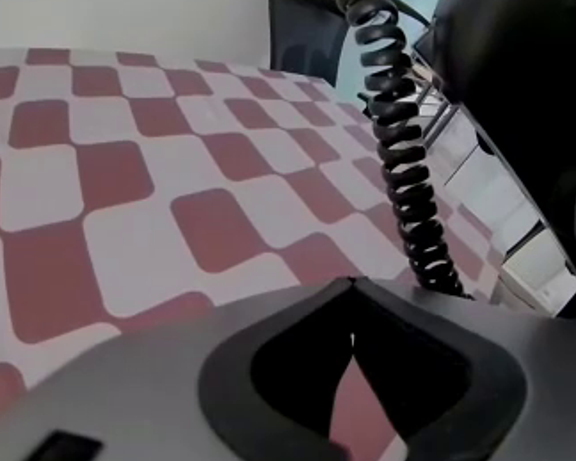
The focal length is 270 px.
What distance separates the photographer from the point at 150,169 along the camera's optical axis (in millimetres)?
259

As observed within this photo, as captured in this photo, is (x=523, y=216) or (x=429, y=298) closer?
(x=429, y=298)

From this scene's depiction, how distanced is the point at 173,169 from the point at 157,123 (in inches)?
3.15

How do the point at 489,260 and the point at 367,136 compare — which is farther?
the point at 367,136

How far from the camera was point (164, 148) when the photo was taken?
0.282 metres

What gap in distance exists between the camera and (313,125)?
1.451 ft

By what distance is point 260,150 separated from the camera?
1.128ft

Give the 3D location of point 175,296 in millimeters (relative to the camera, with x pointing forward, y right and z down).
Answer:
(202, -81, 49)

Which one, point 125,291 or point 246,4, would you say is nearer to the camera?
point 125,291

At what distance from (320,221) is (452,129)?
3086mm

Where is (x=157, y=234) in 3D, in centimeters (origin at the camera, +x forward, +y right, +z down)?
(22.5, -10.7, 0.7)

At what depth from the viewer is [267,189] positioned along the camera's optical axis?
0.997 ft

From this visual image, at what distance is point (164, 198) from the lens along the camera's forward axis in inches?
9.72

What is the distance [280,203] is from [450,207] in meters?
0.332

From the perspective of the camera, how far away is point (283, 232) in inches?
10.85

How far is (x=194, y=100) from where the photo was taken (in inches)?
14.01

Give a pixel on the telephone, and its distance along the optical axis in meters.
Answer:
(544, 100), 0.043 meters

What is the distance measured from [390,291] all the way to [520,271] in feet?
8.097
